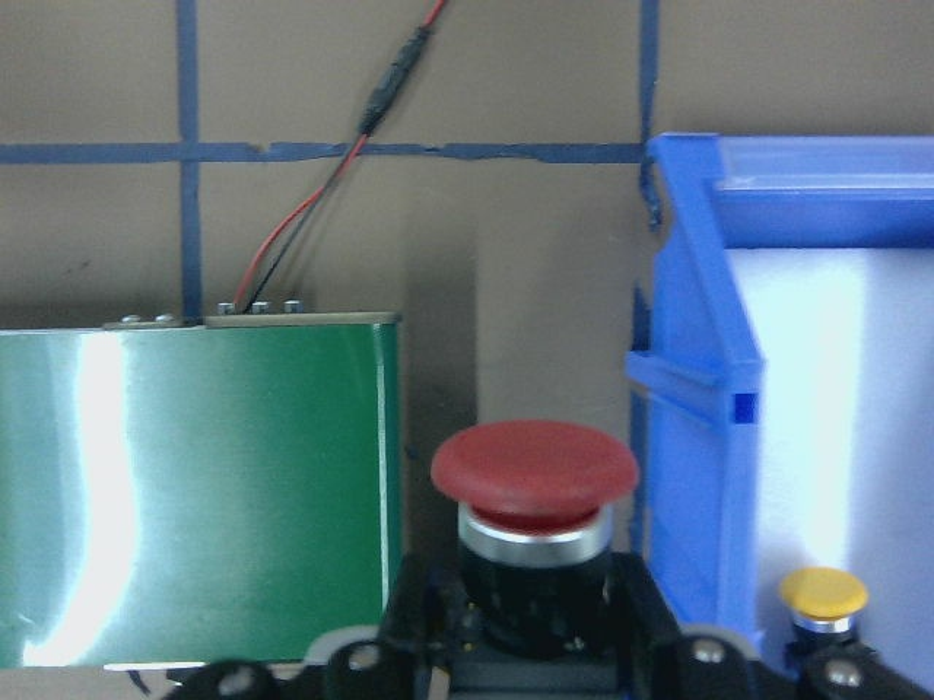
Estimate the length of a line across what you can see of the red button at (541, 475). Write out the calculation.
True size: about 4.4 cm
Edge pixels: (432, 475), (637, 475)
Size in pixels = 637 - 432 = 205 px
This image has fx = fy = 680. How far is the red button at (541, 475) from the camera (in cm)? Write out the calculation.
Distance from the camera = focal length * true size / size in pixels = 680 * 4.4 / 205 = 14.6 cm
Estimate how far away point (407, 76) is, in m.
0.350
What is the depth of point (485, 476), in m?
0.139
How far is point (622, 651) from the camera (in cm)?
11.4
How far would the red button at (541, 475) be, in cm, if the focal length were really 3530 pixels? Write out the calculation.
Distance from the camera = focal length * true size / size in pixels = 3530 * 4.4 / 205 = 75.8 cm
